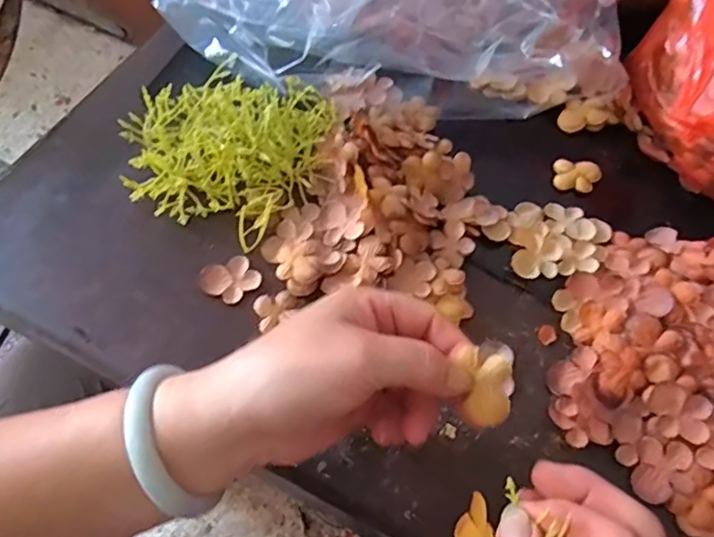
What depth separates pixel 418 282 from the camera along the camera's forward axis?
36.4cm

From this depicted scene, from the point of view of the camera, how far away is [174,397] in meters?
0.25

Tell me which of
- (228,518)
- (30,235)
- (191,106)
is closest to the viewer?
(30,235)

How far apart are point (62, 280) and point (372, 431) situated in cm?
23.7

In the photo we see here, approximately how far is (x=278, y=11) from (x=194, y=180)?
0.17 m

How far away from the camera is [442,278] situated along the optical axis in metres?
0.36

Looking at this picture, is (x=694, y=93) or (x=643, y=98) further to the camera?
(x=643, y=98)

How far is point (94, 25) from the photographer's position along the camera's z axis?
1703mm

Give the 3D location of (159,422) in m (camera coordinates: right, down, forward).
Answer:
(-0.087, 0.068, 0.241)

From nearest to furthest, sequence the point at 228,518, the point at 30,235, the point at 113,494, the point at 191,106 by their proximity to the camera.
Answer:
the point at 113,494, the point at 30,235, the point at 191,106, the point at 228,518

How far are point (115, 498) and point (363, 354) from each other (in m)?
0.14

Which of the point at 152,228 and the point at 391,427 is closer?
the point at 391,427

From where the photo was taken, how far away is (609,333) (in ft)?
1.14

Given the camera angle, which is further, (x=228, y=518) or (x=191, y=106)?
(x=228, y=518)

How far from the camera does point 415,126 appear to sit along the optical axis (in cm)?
44.4

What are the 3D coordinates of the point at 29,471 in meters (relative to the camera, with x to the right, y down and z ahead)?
(-0.148, 0.092, 0.248)

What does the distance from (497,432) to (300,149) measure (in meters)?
0.24

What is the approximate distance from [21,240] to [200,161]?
0.436ft

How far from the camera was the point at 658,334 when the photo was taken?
0.34 m

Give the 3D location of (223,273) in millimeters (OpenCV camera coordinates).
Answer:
(-90, 4, 369)

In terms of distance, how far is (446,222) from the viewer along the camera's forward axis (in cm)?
38.7

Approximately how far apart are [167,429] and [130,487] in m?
0.04

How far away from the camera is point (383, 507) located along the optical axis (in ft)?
1.01
